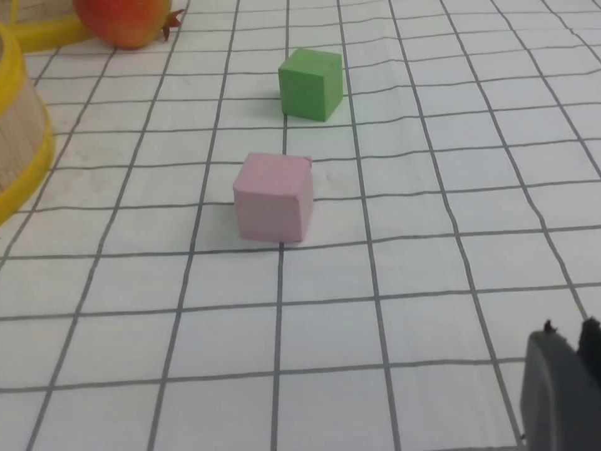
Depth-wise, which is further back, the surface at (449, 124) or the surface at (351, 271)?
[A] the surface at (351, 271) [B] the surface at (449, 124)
B
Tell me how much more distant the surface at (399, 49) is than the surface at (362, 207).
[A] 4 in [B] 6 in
B
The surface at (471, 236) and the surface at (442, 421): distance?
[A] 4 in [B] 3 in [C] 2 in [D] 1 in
A
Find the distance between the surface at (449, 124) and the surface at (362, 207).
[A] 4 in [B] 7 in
A
